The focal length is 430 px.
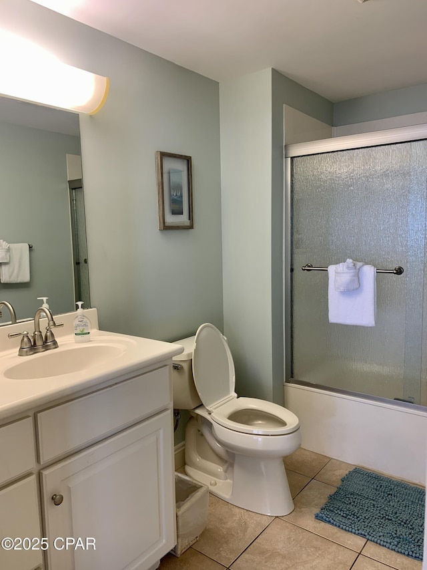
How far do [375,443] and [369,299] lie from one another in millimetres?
800

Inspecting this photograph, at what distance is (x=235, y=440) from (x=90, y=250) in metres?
1.09

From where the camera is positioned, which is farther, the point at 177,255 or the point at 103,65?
the point at 177,255

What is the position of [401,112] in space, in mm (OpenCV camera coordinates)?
(1259, -1150, 2887)

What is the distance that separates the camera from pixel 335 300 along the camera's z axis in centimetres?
244

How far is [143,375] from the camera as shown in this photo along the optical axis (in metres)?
1.49

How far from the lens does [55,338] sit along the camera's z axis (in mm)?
1741

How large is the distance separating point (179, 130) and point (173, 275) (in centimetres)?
79

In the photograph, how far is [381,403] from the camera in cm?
236

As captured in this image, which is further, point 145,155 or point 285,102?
point 285,102

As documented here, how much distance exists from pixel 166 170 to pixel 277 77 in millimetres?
861

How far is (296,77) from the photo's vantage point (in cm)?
256

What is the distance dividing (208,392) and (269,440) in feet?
1.36

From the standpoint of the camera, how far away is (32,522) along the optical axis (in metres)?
1.19

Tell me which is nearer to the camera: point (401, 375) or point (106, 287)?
point (106, 287)

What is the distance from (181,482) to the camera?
196 cm

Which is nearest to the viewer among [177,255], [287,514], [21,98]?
[21,98]

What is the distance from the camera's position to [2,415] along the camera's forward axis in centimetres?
107

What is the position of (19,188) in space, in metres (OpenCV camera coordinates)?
(-0.76, -0.38, 1.69)

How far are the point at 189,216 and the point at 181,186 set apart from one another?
0.55 feet

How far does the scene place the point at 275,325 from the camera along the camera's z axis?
2.58 metres

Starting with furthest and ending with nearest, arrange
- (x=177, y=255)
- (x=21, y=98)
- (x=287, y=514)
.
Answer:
(x=177, y=255)
(x=287, y=514)
(x=21, y=98)

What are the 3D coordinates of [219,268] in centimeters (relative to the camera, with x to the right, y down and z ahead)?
(4, -10, 271)
